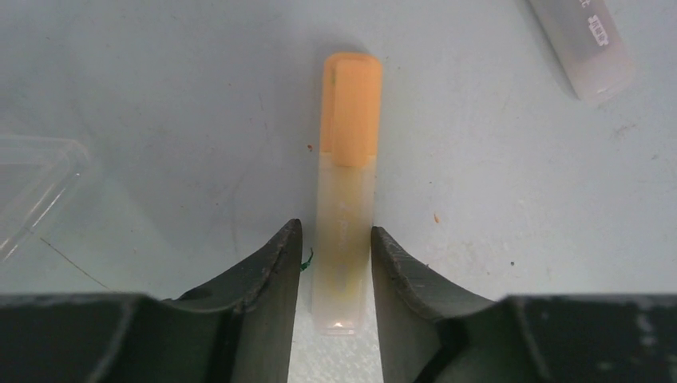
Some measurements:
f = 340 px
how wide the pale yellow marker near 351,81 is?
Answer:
Best guess: 0.023 m.
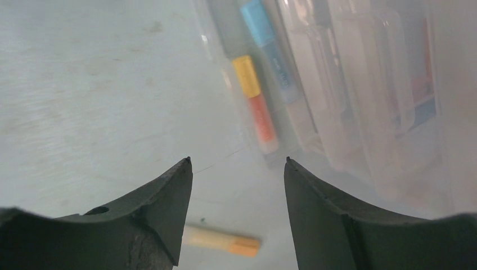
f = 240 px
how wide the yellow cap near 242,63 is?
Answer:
Best guess: 0.020 m.
